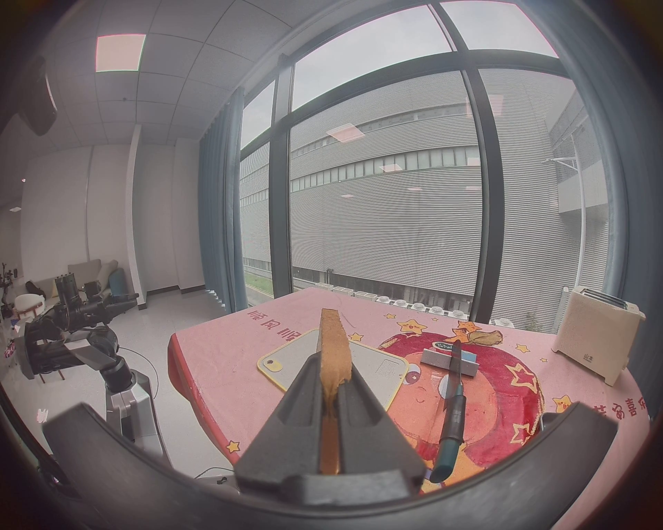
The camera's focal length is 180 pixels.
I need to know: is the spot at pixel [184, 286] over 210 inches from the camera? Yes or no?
No.
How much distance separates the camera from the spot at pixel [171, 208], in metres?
2.34 metres.
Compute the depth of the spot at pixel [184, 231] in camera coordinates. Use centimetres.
252 centimetres.
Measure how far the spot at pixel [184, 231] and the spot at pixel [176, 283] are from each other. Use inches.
36 inches.
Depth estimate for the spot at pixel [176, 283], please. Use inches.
102 inches.
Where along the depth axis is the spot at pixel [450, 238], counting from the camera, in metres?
0.79 metres.
